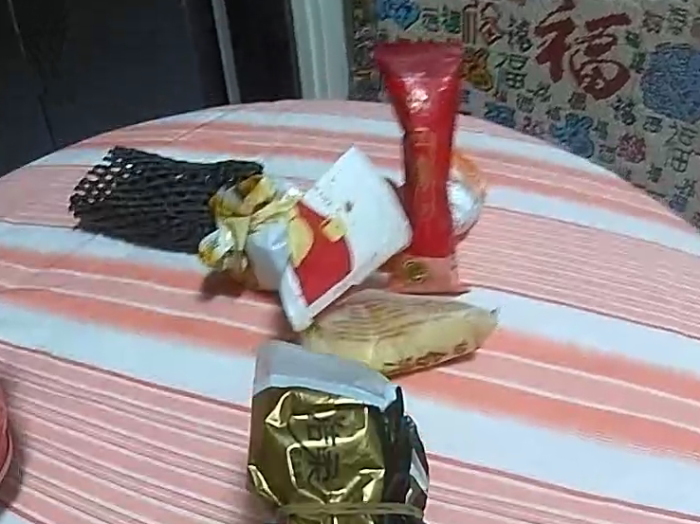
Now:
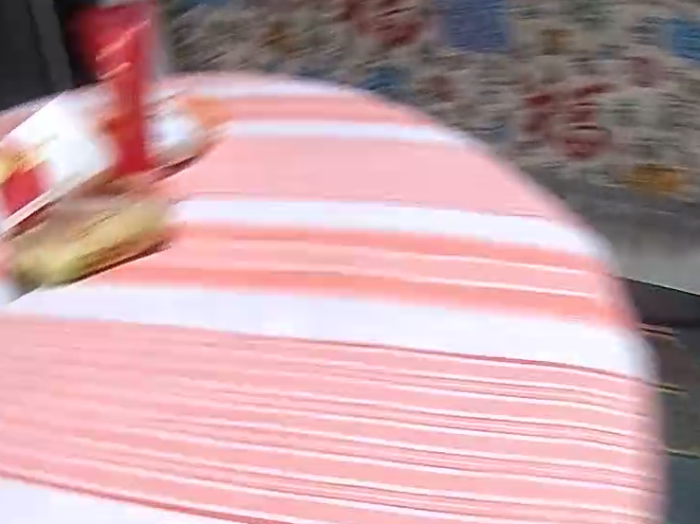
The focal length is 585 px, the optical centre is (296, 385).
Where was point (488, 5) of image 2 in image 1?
[691, 72]
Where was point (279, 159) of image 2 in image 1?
[559, 251]
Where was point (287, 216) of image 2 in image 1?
[592, 336]
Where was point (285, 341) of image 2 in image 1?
[628, 506]
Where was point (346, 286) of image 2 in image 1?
[668, 441]
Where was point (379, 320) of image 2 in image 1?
out of view
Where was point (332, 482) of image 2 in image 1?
out of view
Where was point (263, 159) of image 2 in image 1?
[542, 248]
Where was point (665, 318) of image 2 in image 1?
out of view
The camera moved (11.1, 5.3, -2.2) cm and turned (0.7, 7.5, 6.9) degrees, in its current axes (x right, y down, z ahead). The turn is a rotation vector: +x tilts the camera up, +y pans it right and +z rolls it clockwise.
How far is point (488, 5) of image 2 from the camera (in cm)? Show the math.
Match in image 1: (691, 72)
Lens distortion: too large to triangulate
Depth by eye ≈ 55.3 cm
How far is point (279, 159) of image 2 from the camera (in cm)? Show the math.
Match in image 1: (559, 251)
Lens distortion: too large to triangulate
Depth by eye ≈ 34.6 cm
